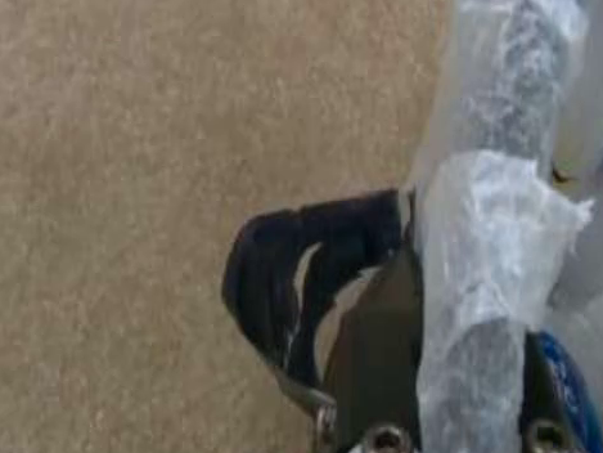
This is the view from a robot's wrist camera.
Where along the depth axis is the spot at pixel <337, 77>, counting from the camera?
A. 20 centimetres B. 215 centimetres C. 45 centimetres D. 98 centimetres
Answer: C
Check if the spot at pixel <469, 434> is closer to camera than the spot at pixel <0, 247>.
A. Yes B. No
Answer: A
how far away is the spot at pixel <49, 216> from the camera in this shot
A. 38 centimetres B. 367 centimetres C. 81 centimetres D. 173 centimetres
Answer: A
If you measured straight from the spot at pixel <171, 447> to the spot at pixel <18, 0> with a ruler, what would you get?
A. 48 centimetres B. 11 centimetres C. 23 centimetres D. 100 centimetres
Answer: C
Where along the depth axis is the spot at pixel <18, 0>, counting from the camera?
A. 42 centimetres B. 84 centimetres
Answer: A
